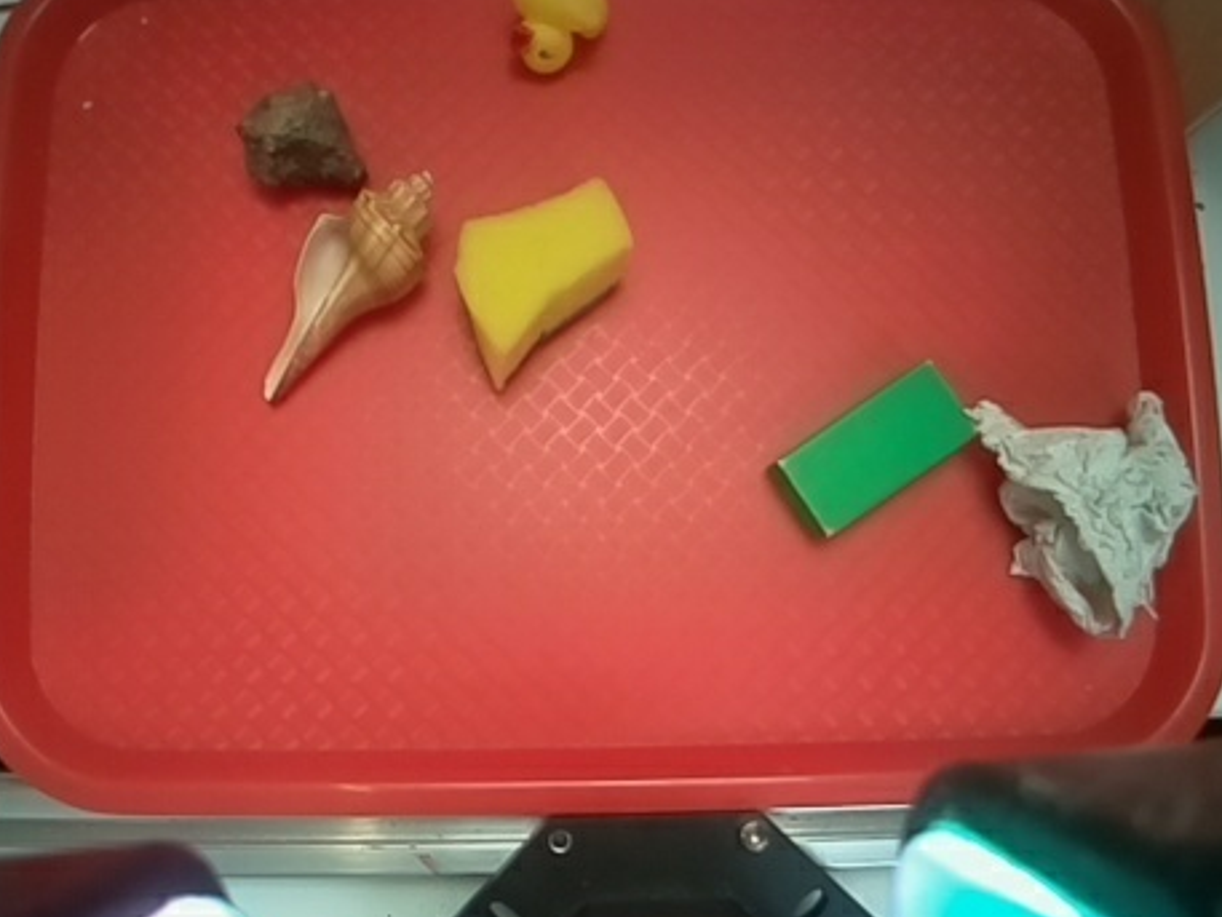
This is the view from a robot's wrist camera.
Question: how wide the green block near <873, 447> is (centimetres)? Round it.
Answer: around 3 centimetres

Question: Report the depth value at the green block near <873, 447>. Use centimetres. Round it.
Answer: around 29 centimetres

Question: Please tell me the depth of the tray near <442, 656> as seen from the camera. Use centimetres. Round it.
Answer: around 29 centimetres

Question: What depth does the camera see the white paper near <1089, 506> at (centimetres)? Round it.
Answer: around 28 centimetres

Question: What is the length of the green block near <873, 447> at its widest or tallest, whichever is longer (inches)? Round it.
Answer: around 3 inches

